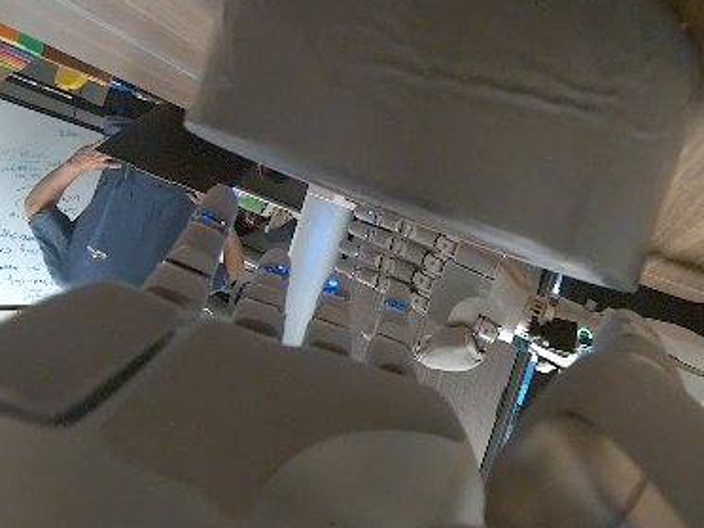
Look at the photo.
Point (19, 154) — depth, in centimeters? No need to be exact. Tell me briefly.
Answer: The range from the camera to point (19, 154) is 161cm.
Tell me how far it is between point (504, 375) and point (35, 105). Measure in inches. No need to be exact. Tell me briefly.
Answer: The distance of point (504, 375) from point (35, 105) is about 75in.
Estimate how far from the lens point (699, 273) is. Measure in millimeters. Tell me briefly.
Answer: In camera coordinates, point (699, 273) has a depth of 350mm.
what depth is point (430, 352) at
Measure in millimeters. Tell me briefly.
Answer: From the lens, point (430, 352) is about 419mm away.
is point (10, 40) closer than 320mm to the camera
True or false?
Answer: false
